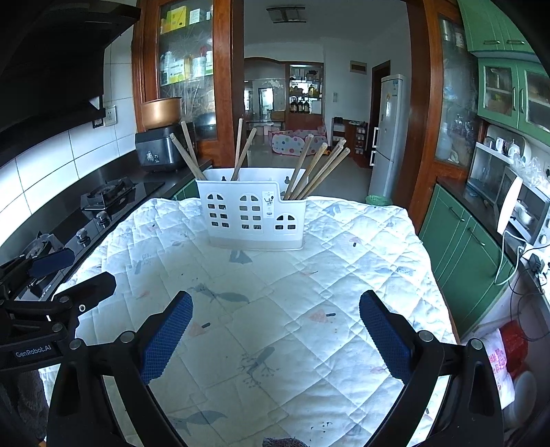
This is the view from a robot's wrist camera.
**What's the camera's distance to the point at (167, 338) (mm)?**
Approximately 78 millimetres.

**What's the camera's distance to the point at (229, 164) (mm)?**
Approximately 1145 millimetres.

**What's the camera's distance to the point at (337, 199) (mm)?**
Approximately 541 millimetres.

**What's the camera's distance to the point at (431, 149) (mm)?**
Approximately 899 millimetres.

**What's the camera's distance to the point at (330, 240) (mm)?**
Approximately 432 millimetres.

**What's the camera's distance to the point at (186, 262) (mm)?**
Approximately 382 millimetres.

